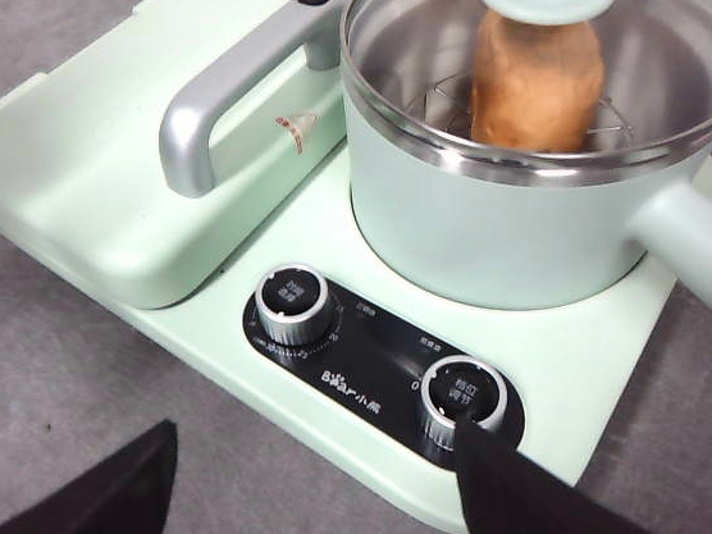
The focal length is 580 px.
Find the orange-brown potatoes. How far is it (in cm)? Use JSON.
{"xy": [533, 77], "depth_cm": 23.4}
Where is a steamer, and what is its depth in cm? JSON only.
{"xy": [494, 238], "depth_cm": 22.6}
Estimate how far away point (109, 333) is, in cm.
34.4
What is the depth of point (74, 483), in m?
0.094
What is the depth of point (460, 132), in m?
0.289
